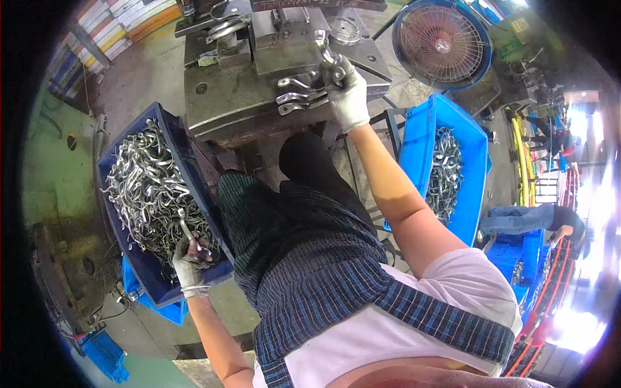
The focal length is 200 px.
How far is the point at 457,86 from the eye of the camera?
735mm

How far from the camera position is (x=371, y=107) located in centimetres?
126.9

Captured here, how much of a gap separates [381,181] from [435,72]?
0.742 metres

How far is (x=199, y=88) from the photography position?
279 mm

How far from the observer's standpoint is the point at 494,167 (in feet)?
4.970

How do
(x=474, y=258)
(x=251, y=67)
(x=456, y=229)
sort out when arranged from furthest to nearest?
(x=456, y=229)
(x=251, y=67)
(x=474, y=258)

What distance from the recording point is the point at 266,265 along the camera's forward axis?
1.321 feet

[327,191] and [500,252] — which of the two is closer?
[327,191]

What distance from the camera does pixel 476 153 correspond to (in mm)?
635

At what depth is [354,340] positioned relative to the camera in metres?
0.162

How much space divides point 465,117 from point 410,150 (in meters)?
0.262

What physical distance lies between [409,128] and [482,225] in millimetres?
1579

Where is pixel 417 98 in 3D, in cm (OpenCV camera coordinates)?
(67.1, -67.0, 125.9)

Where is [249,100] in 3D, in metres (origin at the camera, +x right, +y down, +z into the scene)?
(-0.137, -0.156, 0.308)

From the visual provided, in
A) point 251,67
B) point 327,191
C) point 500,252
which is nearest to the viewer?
point 251,67

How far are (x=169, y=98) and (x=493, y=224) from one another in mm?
2767

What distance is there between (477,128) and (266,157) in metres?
1.023

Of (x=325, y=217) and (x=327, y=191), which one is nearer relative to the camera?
(x=325, y=217)

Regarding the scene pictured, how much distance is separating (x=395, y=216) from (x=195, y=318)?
0.418m

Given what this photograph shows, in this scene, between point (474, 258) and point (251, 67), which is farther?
point (251, 67)

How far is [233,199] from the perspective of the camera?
1.517 ft

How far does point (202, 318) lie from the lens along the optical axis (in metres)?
0.253

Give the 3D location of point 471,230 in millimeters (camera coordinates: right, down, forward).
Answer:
(546, 159, 596)
